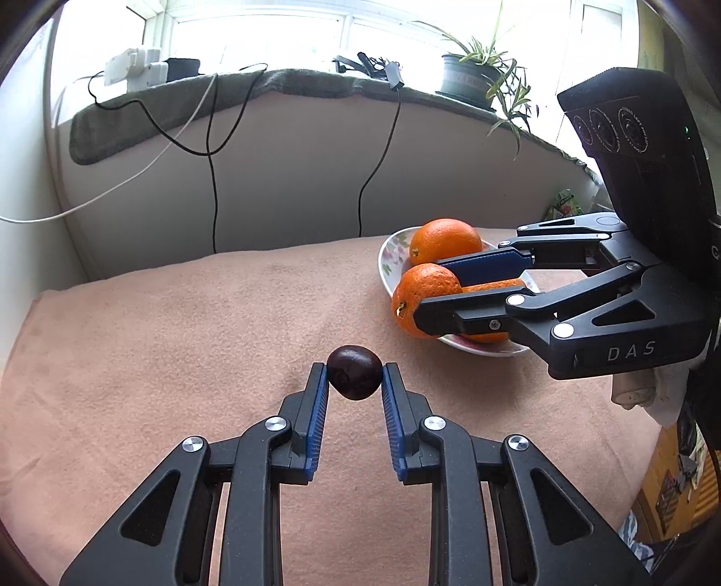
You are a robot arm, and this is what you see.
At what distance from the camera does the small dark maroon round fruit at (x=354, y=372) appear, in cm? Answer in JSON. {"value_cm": 11.3}
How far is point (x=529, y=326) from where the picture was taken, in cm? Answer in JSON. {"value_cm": 8.7}
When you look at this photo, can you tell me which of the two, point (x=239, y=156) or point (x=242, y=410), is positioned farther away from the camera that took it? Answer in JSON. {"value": "point (x=239, y=156)"}
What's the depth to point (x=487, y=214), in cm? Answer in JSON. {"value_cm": 60.9}
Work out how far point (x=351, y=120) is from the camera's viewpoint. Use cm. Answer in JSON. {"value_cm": 34.6}
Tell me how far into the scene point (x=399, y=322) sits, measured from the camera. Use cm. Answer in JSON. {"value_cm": 14.8}
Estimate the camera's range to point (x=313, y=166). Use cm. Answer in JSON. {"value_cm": 37.4}
